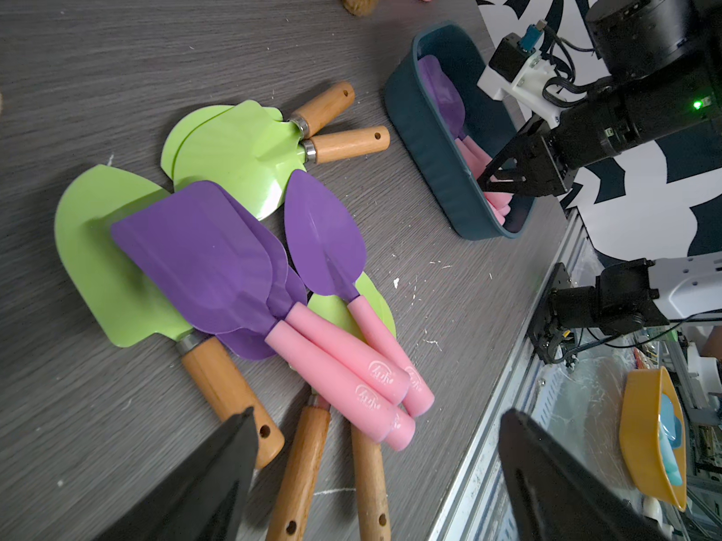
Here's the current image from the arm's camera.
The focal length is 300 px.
Distance from the end of the fingers to the yellow handle at (224, 387), please. Tell me briefly. -> 12.2 cm away.
How far do the arm's fingertips sit from the dark blue storage box at (414, 113)? Tell me briefly. -> That's about 30.4 cm.
